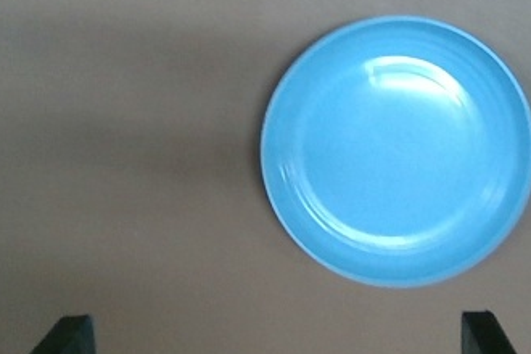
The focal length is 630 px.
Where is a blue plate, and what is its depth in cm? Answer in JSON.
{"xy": [398, 140], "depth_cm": 46.5}
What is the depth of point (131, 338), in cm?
48.7
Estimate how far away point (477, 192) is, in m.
0.464
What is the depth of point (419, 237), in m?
0.469
